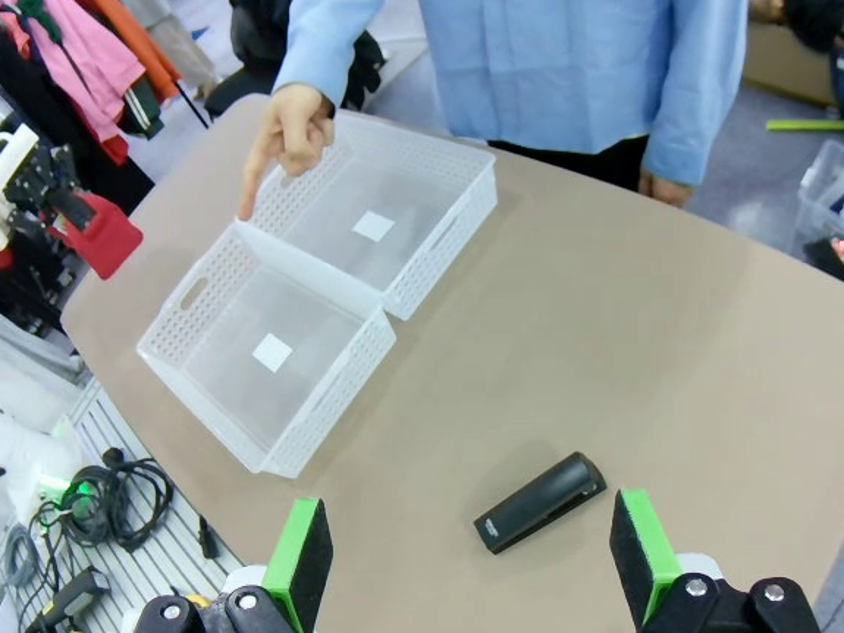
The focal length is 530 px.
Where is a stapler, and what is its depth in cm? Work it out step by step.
Pixel: (537, 503)
Edges: (482, 538), (595, 467)
Apparent size = √((595 − 482)² + (538 − 467)²) = 133 px
Real size ≈ 11.4 cm
Depth = focal length × real size ÷ apparent size = 530 × 11.4 ÷ 133 = 45.4 cm
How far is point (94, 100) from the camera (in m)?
1.350
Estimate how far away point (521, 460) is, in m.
0.496
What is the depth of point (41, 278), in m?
2.269
